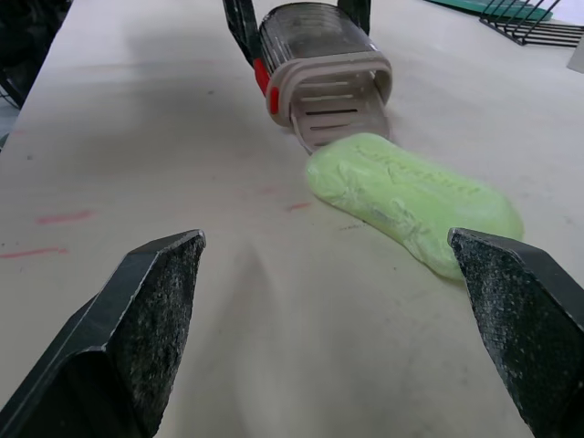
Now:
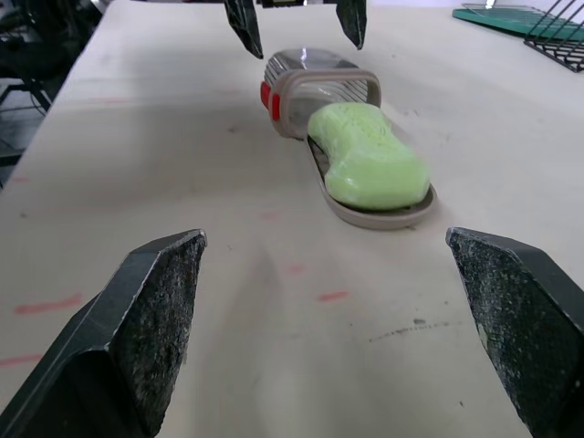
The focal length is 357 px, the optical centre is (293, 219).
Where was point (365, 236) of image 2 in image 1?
moved
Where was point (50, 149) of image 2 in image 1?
[47, 108]
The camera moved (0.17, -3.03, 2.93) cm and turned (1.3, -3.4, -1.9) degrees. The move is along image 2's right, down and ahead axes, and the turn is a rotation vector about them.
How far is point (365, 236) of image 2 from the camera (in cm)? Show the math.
Same point in image 1: it moved, so can't triangulate
Depth by eye ≈ 16.3 cm
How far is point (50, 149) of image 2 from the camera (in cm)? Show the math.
Same point in image 1: (47, 108)
Lens distortion: small
Corrected for the turn = (47, 108) rotated by (-1.3, 3.4, 1.9) degrees = (82, 113)
Disparity in y = 113 - 149 = -36 px
Pixels from centre = 113 - 219 = -106 px
Depth = (focal length * move down - pixels from centre * move ahead) / disparity = (357 * (-3.03) - (-106) * 2.93) / (-36) = (-1081.71 - (-310.58)) / (-36) = -771.13 / (-36) = 21.4 cm
